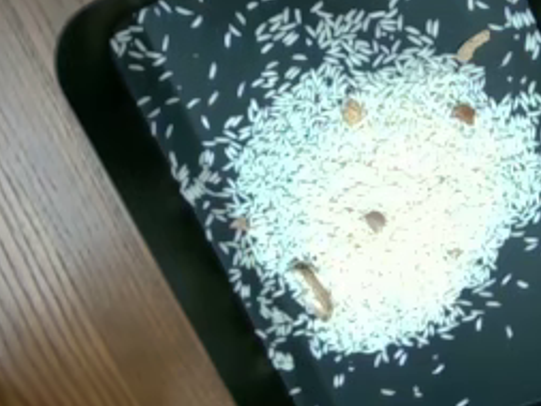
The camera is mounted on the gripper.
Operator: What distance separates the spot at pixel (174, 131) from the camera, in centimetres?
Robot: 30.4cm
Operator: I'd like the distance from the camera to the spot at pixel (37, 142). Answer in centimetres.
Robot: 31.4cm
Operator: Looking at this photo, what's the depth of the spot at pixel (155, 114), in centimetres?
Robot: 30.2cm
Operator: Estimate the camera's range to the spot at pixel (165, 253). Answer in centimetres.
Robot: 32.2cm
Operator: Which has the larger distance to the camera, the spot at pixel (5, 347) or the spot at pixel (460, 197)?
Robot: The spot at pixel (5, 347)
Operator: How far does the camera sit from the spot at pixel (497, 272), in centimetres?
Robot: 32.0cm
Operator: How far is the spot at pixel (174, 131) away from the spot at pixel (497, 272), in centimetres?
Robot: 16.0cm
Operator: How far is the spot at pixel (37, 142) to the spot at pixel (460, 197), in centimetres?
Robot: 19.1cm
